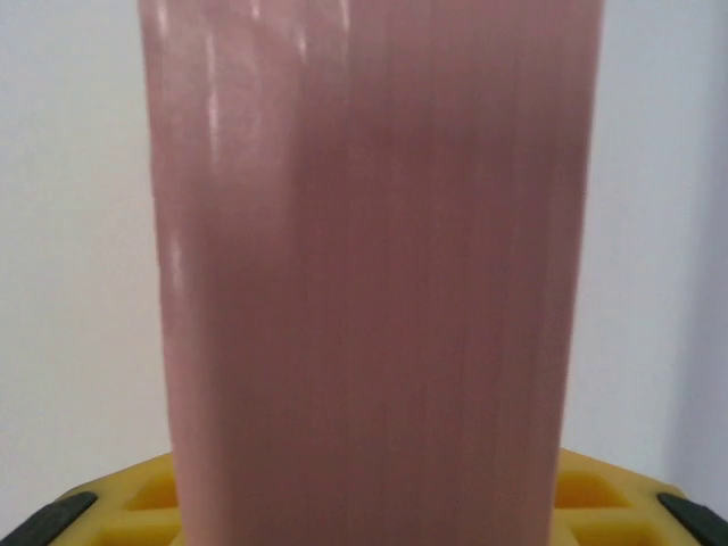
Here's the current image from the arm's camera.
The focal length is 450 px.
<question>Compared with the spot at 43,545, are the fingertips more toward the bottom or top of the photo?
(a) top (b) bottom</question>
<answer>a</answer>
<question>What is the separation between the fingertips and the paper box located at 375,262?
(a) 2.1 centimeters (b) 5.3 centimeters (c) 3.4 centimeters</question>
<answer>b</answer>
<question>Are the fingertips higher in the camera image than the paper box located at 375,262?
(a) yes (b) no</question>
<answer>b</answer>
